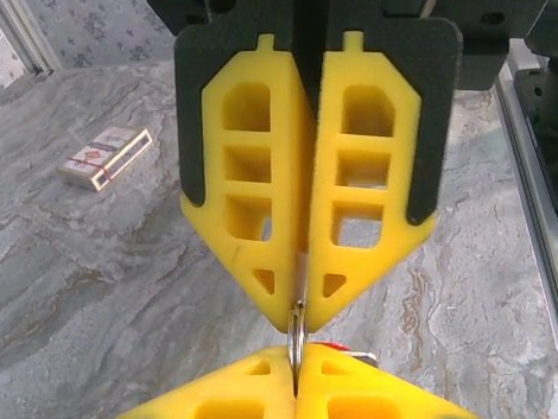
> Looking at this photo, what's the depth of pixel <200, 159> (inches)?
4.0 in
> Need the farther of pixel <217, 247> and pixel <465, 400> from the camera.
Pixel <465, 400>
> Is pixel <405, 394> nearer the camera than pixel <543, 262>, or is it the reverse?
Pixel <405, 394>
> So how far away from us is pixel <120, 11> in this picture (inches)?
29.1 in
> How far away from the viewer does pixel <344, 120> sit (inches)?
3.8 in
